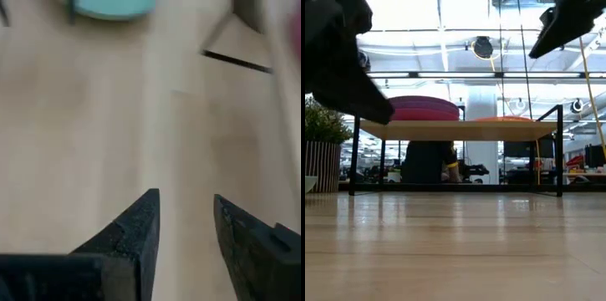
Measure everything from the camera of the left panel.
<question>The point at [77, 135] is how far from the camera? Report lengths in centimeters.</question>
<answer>33 cm.</answer>
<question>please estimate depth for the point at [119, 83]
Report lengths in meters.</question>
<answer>Estimated at 0.38 m.</answer>
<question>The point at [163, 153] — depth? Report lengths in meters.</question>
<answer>Maybe 0.35 m.</answer>
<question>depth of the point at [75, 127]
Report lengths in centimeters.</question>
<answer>It's roughly 33 cm from the lens.</answer>
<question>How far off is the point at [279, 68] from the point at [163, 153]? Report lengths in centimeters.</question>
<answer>My estimate is 17 cm.</answer>
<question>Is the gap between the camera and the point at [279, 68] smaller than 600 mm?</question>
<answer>yes</answer>
